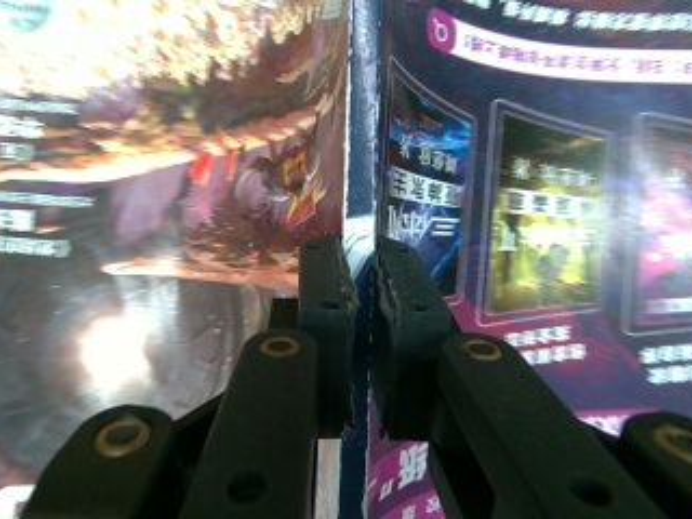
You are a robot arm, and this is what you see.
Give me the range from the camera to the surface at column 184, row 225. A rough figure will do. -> 17 centimetres.
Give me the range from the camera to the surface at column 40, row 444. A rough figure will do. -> 16 centimetres.
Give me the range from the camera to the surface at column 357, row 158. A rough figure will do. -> 11 centimetres.
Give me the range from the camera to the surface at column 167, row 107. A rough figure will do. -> 17 centimetres.
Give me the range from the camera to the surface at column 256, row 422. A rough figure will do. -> 6 centimetres.
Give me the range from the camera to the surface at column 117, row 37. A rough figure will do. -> 17 centimetres.
